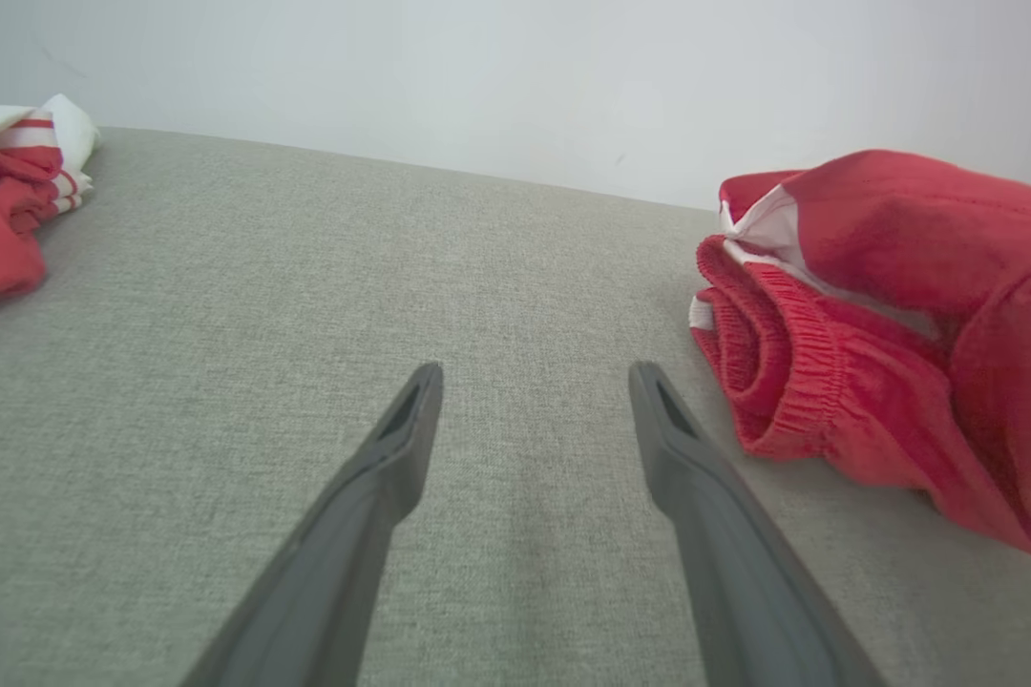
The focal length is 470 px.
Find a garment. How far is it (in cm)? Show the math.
Pixel: (884, 323)
Edges: (878, 484), (963, 169)
Size in the image = sqrt((963 - 878)**2 + (484 - 169)**2) = 326 px
Actual size ~ 11.7 cm
Depth = focal length * actual size / size in the image = 470 * 11.7 / 326 = 16.9 cm
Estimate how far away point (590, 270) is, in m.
0.289
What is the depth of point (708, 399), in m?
0.224
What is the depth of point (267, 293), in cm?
21.7
